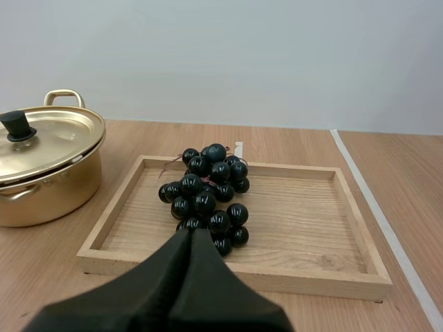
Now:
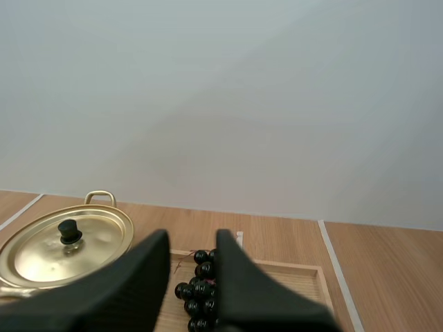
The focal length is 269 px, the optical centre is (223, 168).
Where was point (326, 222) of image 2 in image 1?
[340, 131]
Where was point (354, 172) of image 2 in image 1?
[379, 62]
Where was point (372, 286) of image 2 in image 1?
[399, 189]
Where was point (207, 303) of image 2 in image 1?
[198, 199]
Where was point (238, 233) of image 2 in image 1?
[237, 143]
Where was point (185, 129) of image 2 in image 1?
[167, 10]
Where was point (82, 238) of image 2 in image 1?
[35, 136]
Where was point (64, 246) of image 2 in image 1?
[11, 144]
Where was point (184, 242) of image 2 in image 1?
[173, 152]
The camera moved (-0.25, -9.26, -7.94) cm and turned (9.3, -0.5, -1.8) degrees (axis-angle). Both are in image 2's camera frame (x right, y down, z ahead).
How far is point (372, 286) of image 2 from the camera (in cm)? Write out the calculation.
Same point in image 1: (399, 189)
Lens distortion: small
With the camera's turn undone = (399, 189) rotated by (-9.3, 0.5, 1.8) degrees = (406, 240)
Disparity in y = 240 - 286 = -46 px
Pixels from centre = 240 - 168 = 72 px
Depth = (focal length × move down - pixels from centre × move ahead) / disparity = (269 × (-9.26) - 72 × (-7.94)) / (-46) = (-2490.94 - (-571.68)) / (-46) = -1919.26 / (-46) = 41.7 cm
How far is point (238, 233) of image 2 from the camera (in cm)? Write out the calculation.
Same point in image 1: (237, 143)
Lens distortion: small
With the camera's turn undone = (237, 143) rotated by (-9.3, 0.5, 1.8) degrees = (239, 187)
Disparity in y = 187 - 233 = -46 px
Pixels from centre = 187 - 168 = 19 px
Depth = (focal length × move down - pixels from centre × move ahead) / disparity = (269 × (-9.26) - 19 × (-7.94)) / (-46) = (-2490.94 - (-150.86)) / (-46) = -2340.08 / (-46) = 50.9 cm
